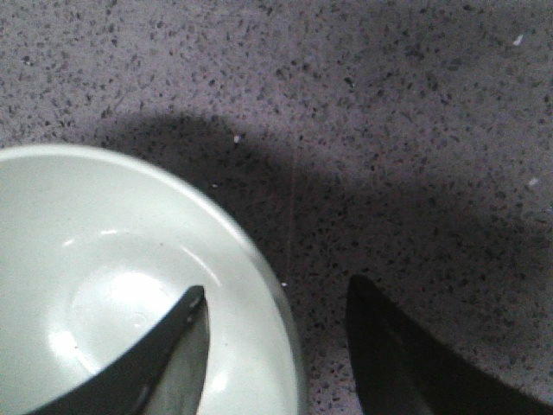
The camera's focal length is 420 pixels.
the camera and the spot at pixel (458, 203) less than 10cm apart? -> No
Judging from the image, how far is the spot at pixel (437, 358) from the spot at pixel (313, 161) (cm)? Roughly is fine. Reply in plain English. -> The straight-line distance between the spot at pixel (437, 358) and the spot at pixel (313, 161) is 10cm.
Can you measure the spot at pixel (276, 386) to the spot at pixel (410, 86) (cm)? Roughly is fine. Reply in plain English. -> The vector from the spot at pixel (276, 386) to the spot at pixel (410, 86) has a length of 12cm.
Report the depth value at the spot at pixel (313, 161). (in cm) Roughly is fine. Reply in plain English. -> Measured from the camera, the spot at pixel (313, 161) is 16cm away.
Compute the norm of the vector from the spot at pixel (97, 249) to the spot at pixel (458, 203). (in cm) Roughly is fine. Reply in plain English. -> The actual distance between the spot at pixel (97, 249) and the spot at pixel (458, 203) is close to 14cm.
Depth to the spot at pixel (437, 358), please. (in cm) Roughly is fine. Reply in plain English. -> In this image, the depth of the spot at pixel (437, 358) is roughly 7cm.
